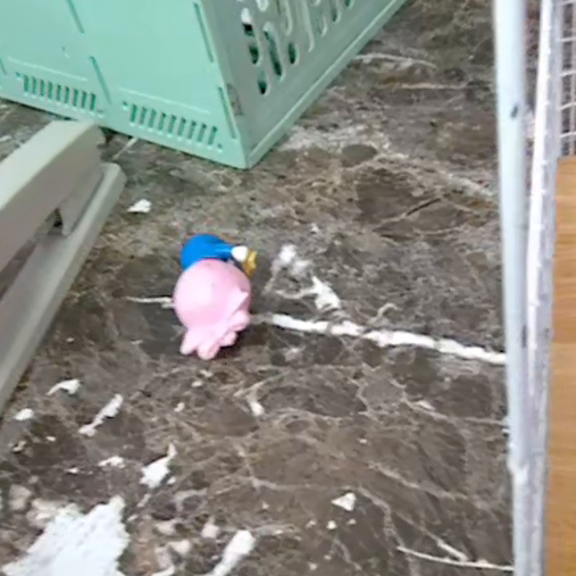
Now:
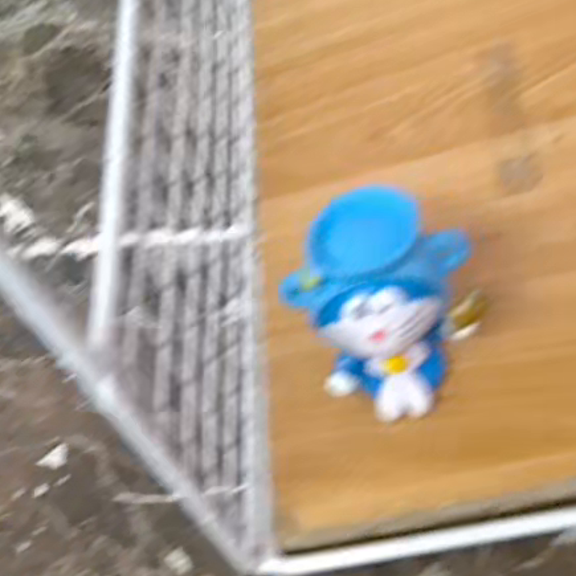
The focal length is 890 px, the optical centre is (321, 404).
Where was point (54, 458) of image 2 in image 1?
[346, 502]
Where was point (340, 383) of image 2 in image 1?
out of view
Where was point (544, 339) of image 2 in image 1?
out of view
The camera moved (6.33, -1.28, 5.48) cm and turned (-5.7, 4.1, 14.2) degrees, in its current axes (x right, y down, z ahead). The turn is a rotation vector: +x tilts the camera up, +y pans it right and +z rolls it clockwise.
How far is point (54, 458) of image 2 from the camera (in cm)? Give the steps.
Match in image 1: (346, 502)
Lens distortion: small, but non-square pixels can throw off triangulation
Depth ≈ 24.1 cm
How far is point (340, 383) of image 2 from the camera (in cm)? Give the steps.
Match in image 1: out of view, so can't triangulate
Depth ≈ 20.1 cm
